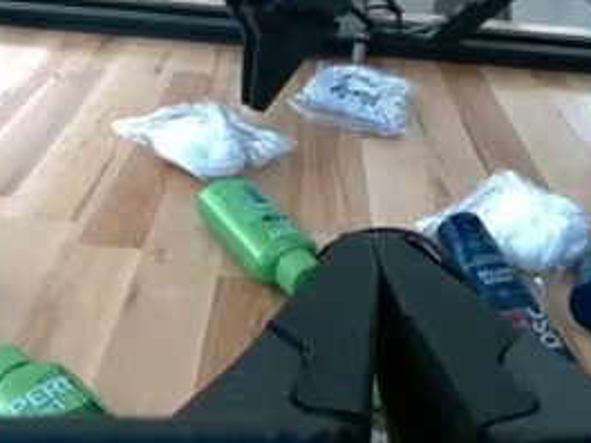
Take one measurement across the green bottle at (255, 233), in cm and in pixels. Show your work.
Actual span ≈ 3.4 cm
Edge pixels: (235, 256), (277, 209)
Span in pixels = √((277 − 235)² + (256 − 209)²) = 63 px
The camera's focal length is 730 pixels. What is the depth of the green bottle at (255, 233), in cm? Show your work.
Distance = focal length × actual span / span in pixels = 730 × 3.4 / 63 = 39.4 cm
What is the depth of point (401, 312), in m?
0.08
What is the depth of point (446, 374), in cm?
6.7
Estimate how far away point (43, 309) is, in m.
0.36
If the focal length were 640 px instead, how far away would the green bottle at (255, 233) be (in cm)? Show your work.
Distance = focal length × actual span / span in pixels = 640 × 3.4 / 63 = 34.5 cm
